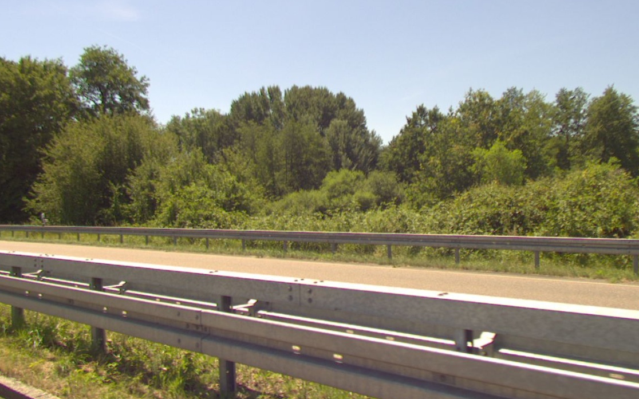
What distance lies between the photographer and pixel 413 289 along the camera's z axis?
10.1m

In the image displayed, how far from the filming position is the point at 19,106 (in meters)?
46.2

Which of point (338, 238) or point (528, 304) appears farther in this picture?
point (338, 238)

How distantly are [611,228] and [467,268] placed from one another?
12.7 feet

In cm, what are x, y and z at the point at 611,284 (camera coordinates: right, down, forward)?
(527, 150, 1031)

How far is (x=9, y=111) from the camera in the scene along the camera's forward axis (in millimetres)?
48208

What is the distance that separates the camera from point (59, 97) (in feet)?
154

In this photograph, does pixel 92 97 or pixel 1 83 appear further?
pixel 92 97

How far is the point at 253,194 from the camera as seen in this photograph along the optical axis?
29.9m

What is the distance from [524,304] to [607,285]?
270cm

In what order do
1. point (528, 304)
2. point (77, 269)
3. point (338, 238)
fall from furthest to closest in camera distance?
point (338, 238) > point (77, 269) > point (528, 304)

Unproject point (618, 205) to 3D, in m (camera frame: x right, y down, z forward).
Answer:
(7.72, 0.16, 14.76)

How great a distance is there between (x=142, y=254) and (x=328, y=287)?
1117cm

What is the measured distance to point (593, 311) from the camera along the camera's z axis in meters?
7.79

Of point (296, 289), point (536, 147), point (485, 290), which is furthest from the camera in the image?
point (536, 147)

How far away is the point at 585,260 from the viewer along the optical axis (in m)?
13.8

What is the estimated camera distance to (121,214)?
36118mm

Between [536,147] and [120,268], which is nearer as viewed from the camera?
[120,268]

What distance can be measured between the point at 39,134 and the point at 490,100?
38286mm

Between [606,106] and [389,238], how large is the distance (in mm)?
56949

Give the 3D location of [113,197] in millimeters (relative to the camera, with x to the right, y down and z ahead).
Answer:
(-14474, -146, 40066)

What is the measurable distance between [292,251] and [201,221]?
316 inches

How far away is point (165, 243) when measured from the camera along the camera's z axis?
2506cm
